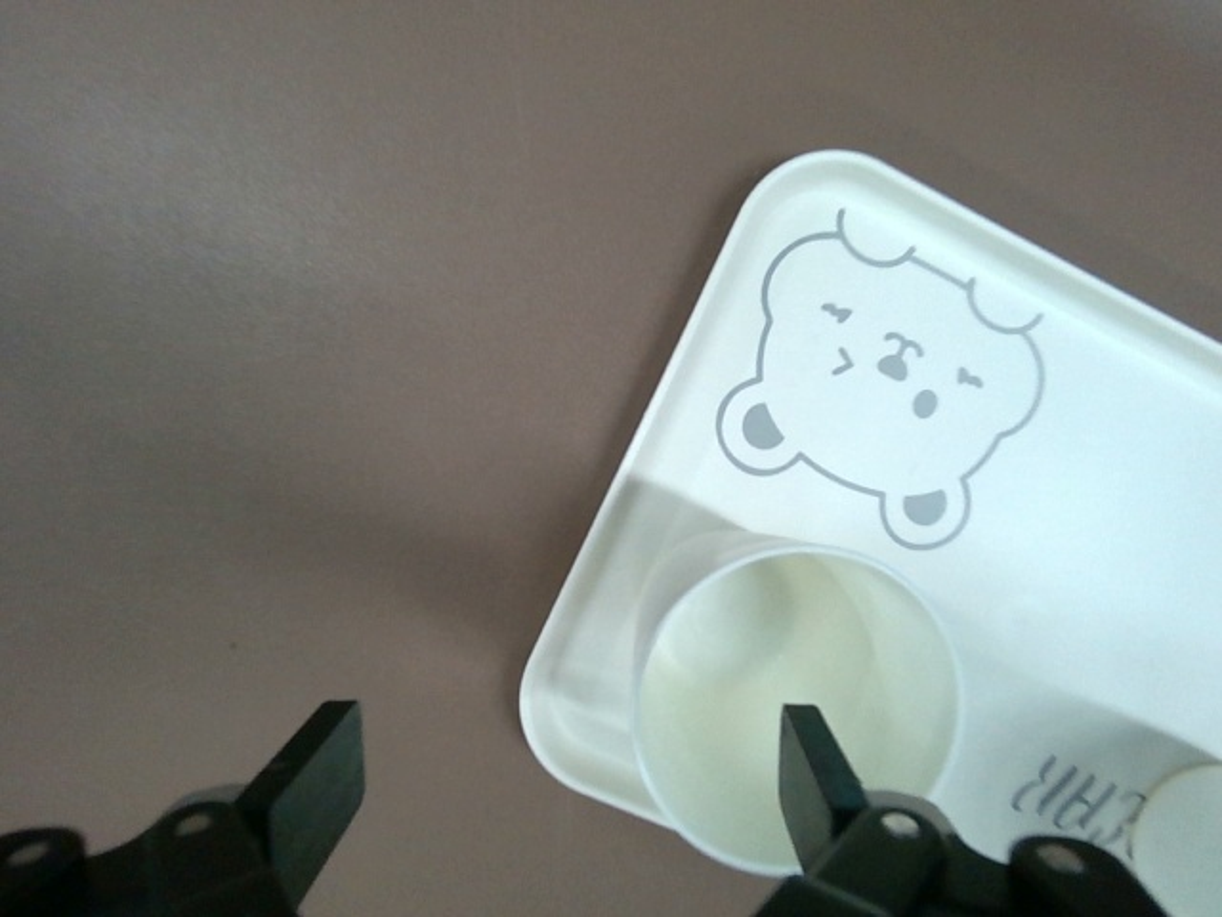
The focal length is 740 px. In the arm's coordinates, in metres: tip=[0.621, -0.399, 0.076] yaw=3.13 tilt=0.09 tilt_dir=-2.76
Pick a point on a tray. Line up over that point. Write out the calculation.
Tray: at (1070, 497)
Where the gripper would land: (567, 648)
Gap right in the image ≈ 0.172 m
Gap up in the image ≈ 0.045 m
Image right, in the arm's axes = (cos(yaw), sin(yaw)) = (cos(3.13), sin(3.13)) = (-1.000, 0.012)
Image up, in the arm's axes = (-sin(yaw), cos(yaw)) = (-0.012, -1.000)
Move = gap right * image right + gap up * image up = 0.172 * (-1.000, 0.012) + 0.045 * (-0.012, -1.000) = (-0.173, -0.043) m
New position = tip + move = (0.621, -0.399) + (-0.173, -0.043) = (0.448, -0.442) m
Distance to move = sqrt((-0.173)^2 + (-0.043)^2) = 0.178 m
Already lined up (within 0.02 m)? 0.178 >= 0.02, so no
